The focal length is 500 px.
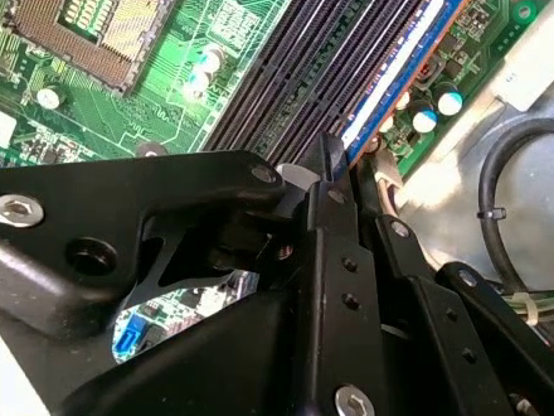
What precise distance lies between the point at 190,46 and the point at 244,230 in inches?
3.14

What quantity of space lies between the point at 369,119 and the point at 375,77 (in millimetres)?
13

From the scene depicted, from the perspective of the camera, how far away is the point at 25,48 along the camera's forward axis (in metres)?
0.166

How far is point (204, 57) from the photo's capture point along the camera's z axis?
0.517 ft

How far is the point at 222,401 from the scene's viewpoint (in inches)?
2.56

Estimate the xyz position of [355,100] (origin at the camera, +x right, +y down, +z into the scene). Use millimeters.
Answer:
(26, -35, 159)

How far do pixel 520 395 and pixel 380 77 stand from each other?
95 mm

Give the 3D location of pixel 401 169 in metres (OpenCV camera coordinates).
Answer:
(0.045, -0.014, 0.177)

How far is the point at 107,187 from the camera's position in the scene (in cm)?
8.6

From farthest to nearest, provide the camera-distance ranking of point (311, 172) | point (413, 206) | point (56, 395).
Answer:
point (413, 206) → point (311, 172) → point (56, 395)

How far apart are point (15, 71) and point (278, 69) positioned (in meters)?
0.089

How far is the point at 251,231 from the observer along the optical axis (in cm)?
11.0

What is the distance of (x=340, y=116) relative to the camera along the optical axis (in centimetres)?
16.2

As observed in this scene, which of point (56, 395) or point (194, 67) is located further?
point (194, 67)

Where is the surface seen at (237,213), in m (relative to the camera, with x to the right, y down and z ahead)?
(-0.008, 0.001, 0.106)

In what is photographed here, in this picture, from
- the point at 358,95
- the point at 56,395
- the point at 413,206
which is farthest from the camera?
the point at 413,206

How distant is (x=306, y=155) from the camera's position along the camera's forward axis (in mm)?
166

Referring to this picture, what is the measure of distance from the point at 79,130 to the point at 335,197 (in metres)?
0.106

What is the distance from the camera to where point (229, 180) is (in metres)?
0.104

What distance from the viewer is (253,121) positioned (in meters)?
0.167

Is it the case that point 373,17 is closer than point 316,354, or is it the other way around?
point 316,354

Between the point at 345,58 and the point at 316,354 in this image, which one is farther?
the point at 345,58
